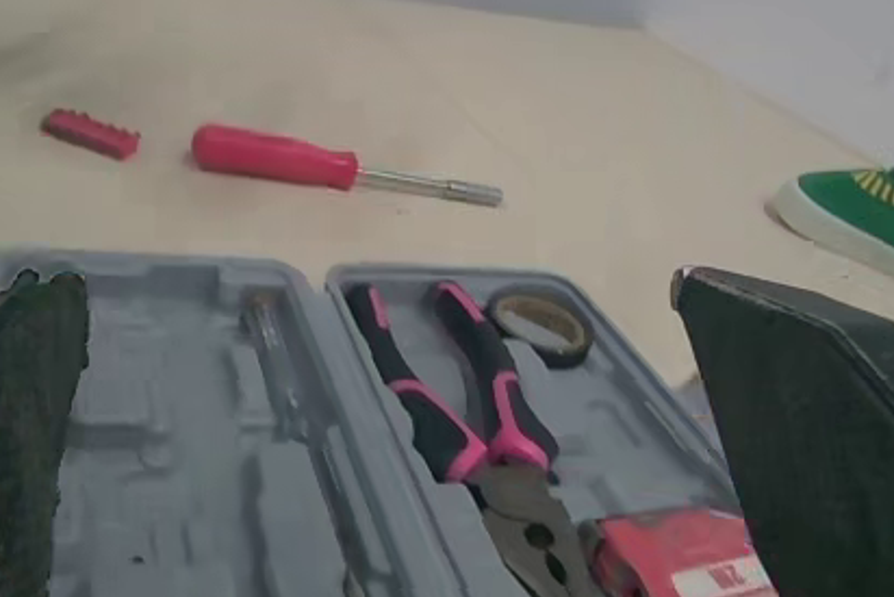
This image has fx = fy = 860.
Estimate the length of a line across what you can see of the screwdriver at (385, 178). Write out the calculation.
Actual size: about 17.2 cm
Opposite edges: (194, 144), (502, 200)
Size in the image = sqrt((502 - 194)^2 + (200 - 144)^2) = 313 px
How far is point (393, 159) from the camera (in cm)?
49.8
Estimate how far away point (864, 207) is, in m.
0.525
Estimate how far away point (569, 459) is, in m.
0.282
